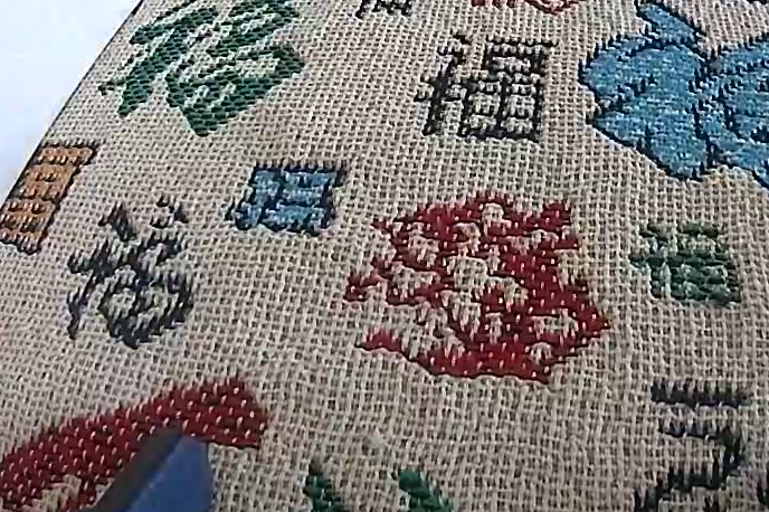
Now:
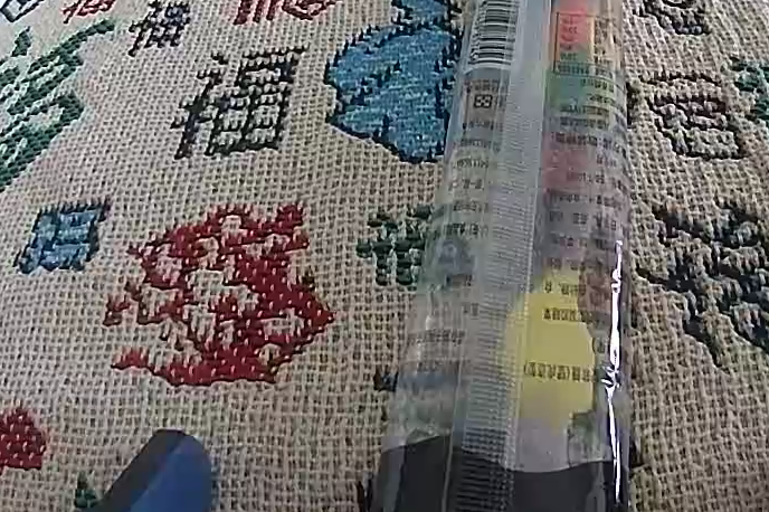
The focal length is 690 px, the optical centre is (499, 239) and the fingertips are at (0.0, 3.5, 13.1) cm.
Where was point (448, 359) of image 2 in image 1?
[723, 378]
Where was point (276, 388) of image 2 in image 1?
[551, 389]
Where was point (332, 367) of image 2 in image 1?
[609, 374]
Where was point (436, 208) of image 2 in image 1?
[705, 228]
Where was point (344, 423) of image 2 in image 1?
[623, 432]
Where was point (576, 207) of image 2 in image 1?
out of view
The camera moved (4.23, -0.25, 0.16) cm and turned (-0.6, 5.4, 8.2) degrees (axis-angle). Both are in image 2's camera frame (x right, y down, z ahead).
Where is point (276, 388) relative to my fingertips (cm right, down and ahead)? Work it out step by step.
Match in image 1: (551, 389)
Lens distortion: small
Corrected for the turn = (551, 389) rotated by (0.6, -5.4, -8.2) degrees = (506, 377)
Disparity in x = 506 - 276 = 230 px
Pixels from centre = 506 - 499 = 7 px
Depth = (focal length * move right - pixels from centre * move ahead) / disparity = (690 * 4.23 - 7 * 0.16) / 230 = (2918.7 - 1.12) / 230 = 2917.58 / 230 = 12.7 cm
Right of the camera: about -4.3 cm
Down from the camera: about 2.9 cm
Offset = (right, down, depth) - fingertips = (-4.3, 2.9, 12.7) - (0.0, 3.5, 13.1) = (-4.3, -0.6, -0.4) cm
Between the fingers? maybe
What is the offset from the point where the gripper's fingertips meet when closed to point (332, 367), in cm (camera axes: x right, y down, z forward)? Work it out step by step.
Match in image 1: (609, 374)
Lens distortion: small
Corrected for the turn = (609, 374) rotated by (0.6, -5.4, -8.2) degrees = (560, 353)
Disparity in x = 560 - 332 = 228 px
Pixels from centre = 560 - 499 = 61 px
Depth = (focal length * move right - pixels from centre * move ahead) / disparity = (690 * 4.23 - 61 * 0.16) / 228 = (2918.7 - 9.76) / 228 = 2908.94 / 228 = 12.8 cm
Right of the camera = (x - centre x) * depth / focal length = (332 - 499) * 12.8 / 690 = -3.1 cm
Down from the camera = (y - centre y) * depth / focal length = (367 - 239) * 12.8 / 690 = 2.4 cm
Offset = (right, down, depth) - fingertips = (-3.1, 2.4, 12.8) - (0.0, 3.5, 13.1) = (-3.1, -1.1, -0.3) cm
Between the fingers? maybe
